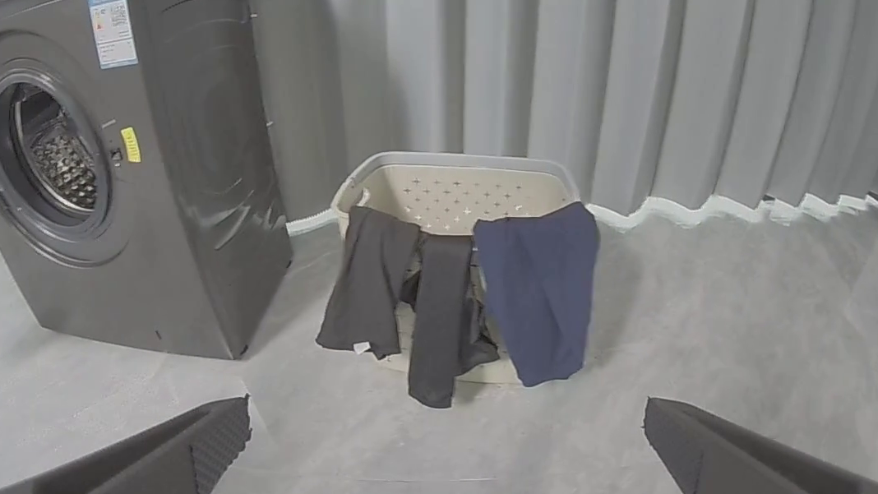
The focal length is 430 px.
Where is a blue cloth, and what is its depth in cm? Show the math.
Pixel: (538, 265)
Edges: (485, 307), (592, 286)
Size in pixels = √((592 − 485)² + (307 − 286)²) = 109 px
Physical size ≈ 15.3 cm
Depth = focal length × physical size ÷ size in pixels = 430 × 15.3 ÷ 109 = 60.4 cm
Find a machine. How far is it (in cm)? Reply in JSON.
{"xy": [88, 121], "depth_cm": 56.0}
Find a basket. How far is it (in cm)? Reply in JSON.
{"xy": [433, 191], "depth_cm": 85.8}
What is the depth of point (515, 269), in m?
0.570
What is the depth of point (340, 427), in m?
0.672
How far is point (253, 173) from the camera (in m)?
0.882
